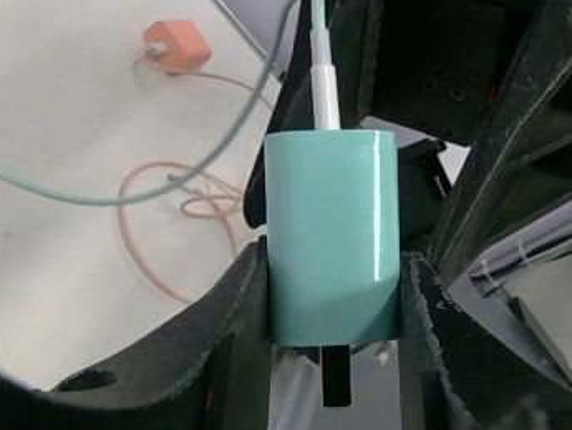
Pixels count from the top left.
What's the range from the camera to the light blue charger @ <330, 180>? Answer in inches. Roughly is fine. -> About 5in
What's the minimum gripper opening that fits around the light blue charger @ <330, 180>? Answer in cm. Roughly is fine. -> About 3cm
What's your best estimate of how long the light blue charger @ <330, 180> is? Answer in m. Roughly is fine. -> About 0.04m
